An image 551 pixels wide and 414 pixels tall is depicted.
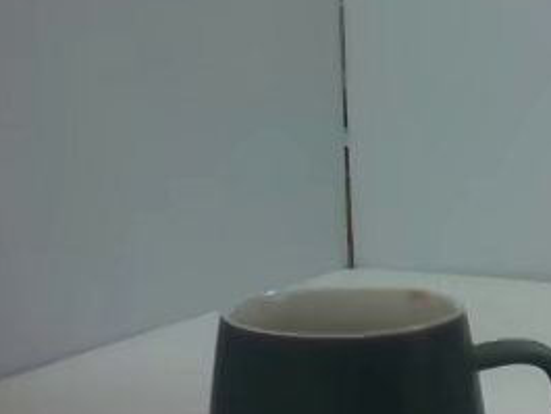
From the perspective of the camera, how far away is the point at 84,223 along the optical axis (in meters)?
0.738

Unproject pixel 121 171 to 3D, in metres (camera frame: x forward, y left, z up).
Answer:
(0.763, 0.093, 0.021)

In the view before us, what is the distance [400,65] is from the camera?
0.932m

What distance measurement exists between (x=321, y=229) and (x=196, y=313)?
0.499ft

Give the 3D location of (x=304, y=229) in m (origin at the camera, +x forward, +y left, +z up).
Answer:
(0.924, -0.021, -0.017)

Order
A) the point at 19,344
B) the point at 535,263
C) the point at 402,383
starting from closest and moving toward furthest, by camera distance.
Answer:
1. the point at 402,383
2. the point at 19,344
3. the point at 535,263

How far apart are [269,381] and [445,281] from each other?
0.538 m

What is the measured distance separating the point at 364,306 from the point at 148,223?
0.372 m

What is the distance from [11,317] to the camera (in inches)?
27.42

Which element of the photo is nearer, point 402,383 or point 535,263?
point 402,383

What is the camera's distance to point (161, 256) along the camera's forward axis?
2.610ft

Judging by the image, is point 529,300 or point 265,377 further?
point 529,300

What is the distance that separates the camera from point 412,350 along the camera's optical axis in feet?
1.244

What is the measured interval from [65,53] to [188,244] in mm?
163

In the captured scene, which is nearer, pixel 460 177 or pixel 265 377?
pixel 265 377

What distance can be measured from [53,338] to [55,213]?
7.1 centimetres

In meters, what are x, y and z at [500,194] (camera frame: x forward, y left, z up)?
(0.898, -0.158, 0.009)

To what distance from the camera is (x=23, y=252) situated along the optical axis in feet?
2.300

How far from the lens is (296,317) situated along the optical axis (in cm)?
42.8

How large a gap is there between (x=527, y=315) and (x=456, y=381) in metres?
0.405

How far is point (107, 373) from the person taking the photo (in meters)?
0.700

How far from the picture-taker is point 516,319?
2.553ft

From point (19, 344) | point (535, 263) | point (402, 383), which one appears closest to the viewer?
point (402, 383)
